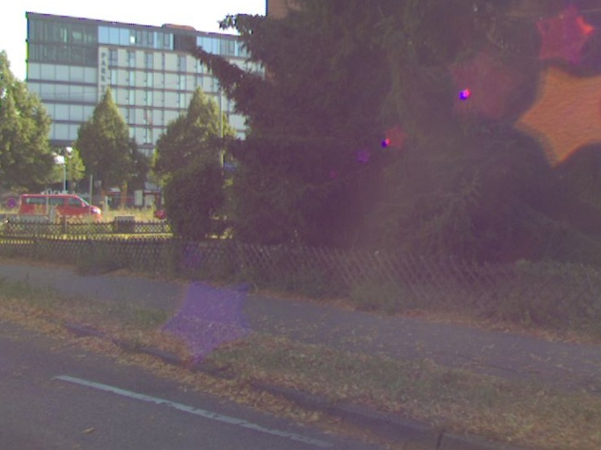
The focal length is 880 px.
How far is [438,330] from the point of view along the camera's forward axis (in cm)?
1007

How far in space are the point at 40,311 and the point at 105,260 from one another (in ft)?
19.1

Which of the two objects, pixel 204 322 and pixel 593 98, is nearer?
pixel 204 322

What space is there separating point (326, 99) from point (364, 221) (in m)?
2.48

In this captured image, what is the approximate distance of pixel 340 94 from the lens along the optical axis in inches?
639

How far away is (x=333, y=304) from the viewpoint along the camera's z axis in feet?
39.6

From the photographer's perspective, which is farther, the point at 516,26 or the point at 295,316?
the point at 516,26

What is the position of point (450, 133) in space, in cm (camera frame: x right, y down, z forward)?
(239, -143, 1396)

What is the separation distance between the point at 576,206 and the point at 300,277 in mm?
6509

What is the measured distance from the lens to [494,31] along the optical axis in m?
16.8

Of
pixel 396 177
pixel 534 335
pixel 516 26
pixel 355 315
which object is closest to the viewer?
pixel 534 335

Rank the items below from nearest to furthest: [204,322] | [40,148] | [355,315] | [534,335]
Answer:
[534,335]
[204,322]
[355,315]
[40,148]

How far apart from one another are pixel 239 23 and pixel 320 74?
1.92 metres

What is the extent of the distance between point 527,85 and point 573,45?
4.36ft

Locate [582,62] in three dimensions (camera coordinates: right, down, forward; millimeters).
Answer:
(4431, -2484, 13740)

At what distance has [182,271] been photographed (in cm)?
1550

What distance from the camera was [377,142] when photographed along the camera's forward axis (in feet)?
50.6

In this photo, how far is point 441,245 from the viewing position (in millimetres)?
12251

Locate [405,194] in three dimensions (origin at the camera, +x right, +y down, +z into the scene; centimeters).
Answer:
(172, -49, 1454)

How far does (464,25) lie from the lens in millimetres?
15149

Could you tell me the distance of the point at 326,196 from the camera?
1381cm

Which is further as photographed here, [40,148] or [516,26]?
[40,148]

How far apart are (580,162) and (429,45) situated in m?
3.07
